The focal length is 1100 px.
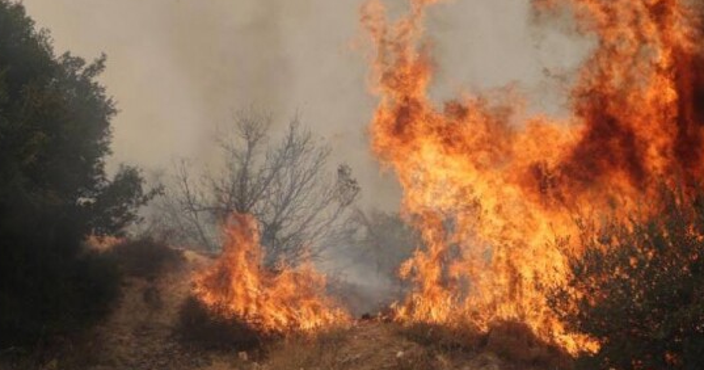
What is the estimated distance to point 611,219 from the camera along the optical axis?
76.0ft

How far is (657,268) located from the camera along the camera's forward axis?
21737 mm

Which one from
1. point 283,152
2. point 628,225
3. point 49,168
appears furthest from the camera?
point 283,152

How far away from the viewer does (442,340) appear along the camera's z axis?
2656 cm

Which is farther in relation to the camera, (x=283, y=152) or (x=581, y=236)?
(x=283, y=152)

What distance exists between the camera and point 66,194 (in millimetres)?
28283

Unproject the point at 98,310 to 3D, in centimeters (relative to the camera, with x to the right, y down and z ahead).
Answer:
(-657, 324, 2949)

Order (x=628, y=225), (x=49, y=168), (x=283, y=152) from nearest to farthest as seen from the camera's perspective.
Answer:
(x=628, y=225) → (x=49, y=168) → (x=283, y=152)

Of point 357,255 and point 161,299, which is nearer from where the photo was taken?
point 161,299

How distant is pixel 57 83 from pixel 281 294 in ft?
27.2

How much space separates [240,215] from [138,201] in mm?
3266

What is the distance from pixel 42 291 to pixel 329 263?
19.7 metres

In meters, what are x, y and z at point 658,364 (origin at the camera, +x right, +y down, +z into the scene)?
(6.01, 3.50, 21.32)

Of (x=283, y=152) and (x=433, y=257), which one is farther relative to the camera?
(x=283, y=152)

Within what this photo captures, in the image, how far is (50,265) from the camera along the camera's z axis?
2721 cm

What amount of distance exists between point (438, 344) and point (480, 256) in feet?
10.4

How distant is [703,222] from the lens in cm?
2222

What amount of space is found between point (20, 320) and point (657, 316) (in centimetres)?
1414

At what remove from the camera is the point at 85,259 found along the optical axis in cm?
2985

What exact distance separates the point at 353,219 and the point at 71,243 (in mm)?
19037

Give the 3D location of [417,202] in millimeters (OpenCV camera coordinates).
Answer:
(1733, 455, 28652)

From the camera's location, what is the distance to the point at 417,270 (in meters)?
30.6

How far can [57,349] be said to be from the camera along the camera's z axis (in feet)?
87.4
